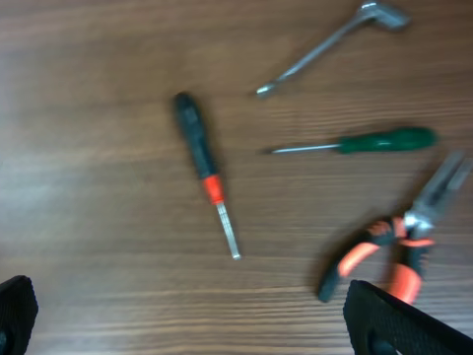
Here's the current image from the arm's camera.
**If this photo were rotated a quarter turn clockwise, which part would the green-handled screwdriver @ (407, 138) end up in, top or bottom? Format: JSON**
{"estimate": "bottom"}

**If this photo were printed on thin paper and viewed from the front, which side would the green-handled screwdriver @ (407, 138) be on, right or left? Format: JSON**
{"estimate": "right"}

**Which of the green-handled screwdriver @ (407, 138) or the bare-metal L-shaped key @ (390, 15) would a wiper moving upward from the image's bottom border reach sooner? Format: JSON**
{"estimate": "the green-handled screwdriver"}

